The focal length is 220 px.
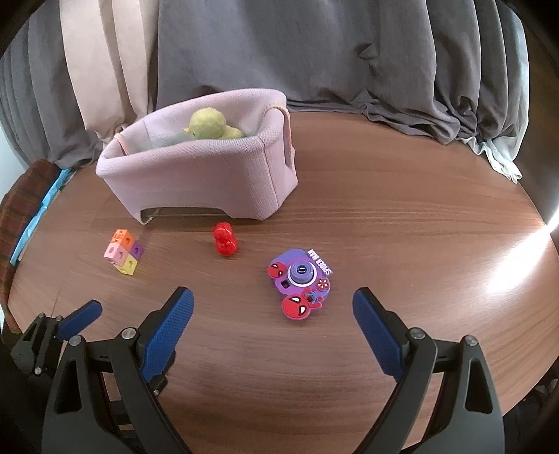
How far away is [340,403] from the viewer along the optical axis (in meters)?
0.12

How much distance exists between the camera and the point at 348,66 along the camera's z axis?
1.107 ft

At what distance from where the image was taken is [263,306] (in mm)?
181

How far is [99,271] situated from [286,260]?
0.26 meters

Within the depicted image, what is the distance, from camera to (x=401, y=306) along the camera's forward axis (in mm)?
162

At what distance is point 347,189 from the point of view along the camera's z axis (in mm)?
265

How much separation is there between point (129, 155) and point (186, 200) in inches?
3.19

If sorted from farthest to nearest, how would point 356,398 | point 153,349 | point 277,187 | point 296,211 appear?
point 296,211 → point 277,187 → point 356,398 → point 153,349

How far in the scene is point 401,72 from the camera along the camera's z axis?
10.75 inches

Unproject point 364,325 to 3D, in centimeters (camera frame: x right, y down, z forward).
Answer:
(4.5, 4.9, 9.2)

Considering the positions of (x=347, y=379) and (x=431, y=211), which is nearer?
(x=347, y=379)

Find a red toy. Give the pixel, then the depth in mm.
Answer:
(225, 241), 202 mm

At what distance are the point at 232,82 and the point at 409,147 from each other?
0.40 m

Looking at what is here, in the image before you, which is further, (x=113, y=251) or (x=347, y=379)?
(x=113, y=251)

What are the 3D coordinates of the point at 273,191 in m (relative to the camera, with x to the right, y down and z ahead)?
(0.000, -0.035, 0.212)

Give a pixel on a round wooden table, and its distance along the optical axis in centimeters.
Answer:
(401, 217), 22.7 centimeters

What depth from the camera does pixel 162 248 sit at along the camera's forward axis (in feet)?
0.77

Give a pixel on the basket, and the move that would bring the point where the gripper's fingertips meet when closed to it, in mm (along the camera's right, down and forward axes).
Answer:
(209, 178), offset (-60, -81, 58)

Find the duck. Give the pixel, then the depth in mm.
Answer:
(209, 124), 218 mm

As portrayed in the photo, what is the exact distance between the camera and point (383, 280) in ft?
0.60

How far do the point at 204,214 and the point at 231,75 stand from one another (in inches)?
14.00
